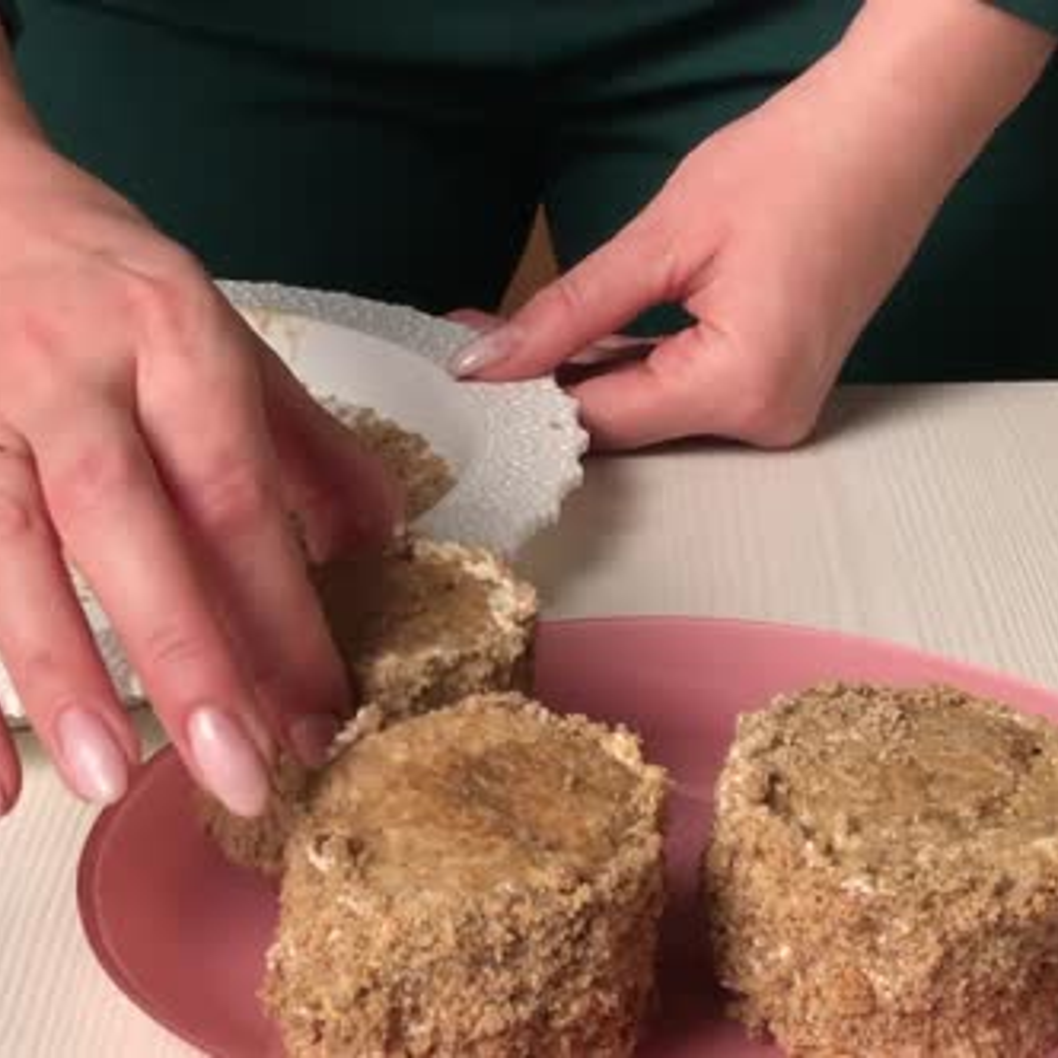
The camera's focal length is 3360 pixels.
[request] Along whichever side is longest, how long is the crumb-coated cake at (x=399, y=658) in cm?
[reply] 7.0 centimeters.
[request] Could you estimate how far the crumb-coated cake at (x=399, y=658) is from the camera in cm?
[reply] 57.6 centimeters.
